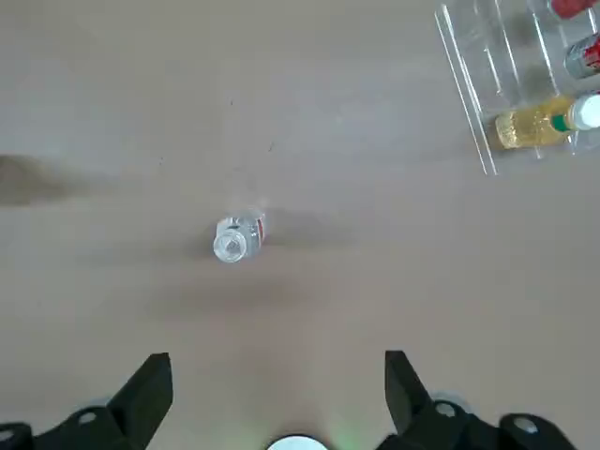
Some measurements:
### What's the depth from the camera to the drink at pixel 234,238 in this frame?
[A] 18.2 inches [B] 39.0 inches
A

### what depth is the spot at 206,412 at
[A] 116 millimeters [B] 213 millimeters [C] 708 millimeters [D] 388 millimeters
C

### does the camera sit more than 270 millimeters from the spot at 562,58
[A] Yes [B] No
A

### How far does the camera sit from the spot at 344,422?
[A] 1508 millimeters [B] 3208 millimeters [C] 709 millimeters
C

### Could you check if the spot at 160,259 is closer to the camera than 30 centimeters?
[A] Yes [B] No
B

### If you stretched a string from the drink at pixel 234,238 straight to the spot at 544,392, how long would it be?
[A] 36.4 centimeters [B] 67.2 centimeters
B

